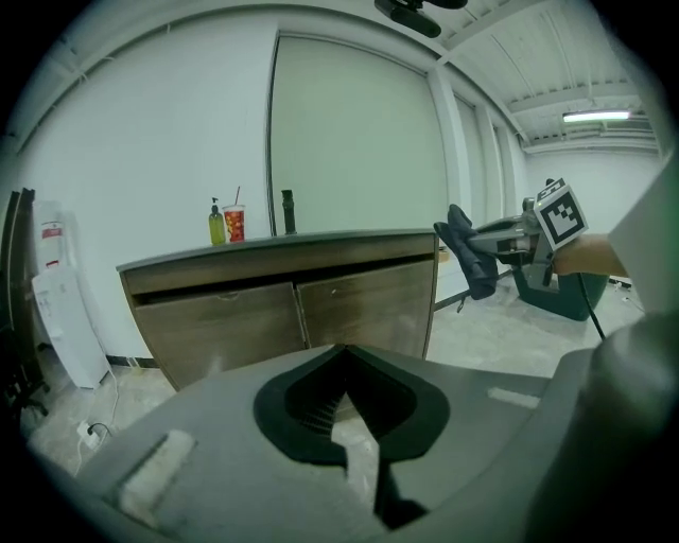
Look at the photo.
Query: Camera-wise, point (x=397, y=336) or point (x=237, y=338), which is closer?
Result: point (x=237, y=338)
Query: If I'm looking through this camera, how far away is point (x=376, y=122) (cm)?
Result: approx. 89.8 centimeters
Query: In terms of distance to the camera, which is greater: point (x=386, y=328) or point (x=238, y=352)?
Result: point (x=386, y=328)
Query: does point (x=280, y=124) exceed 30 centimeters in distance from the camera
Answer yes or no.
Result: yes
